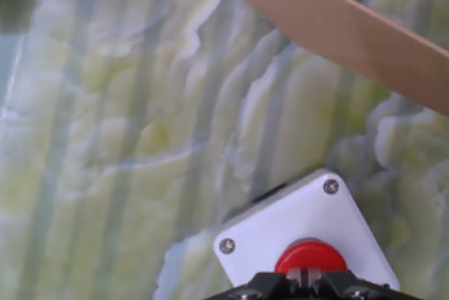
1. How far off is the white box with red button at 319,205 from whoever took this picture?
approximately 28.7 centimetres
